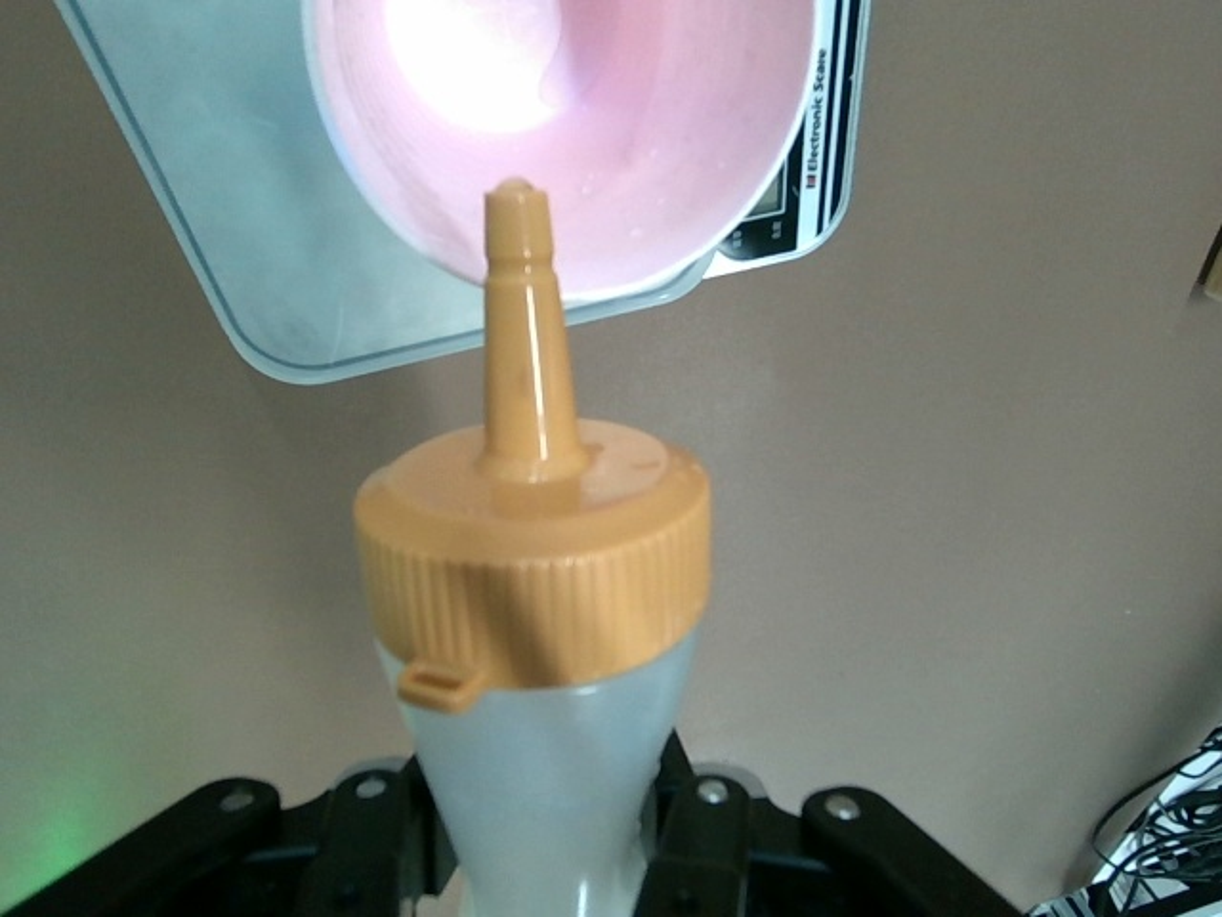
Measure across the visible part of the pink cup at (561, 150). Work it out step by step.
Actual span ≈ 7.2 cm
Endpoints: (337, 150), (785, 150)
Span in the image = 785 - 337 = 448 px
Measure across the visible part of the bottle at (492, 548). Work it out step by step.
Actual span ≈ 4.7 cm
Endpoints: (359, 548), (709, 548)
Span in the image = 709 - 359 = 350 px
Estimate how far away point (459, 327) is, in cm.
22.3
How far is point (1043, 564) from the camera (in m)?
0.465
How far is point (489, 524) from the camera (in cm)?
9.1
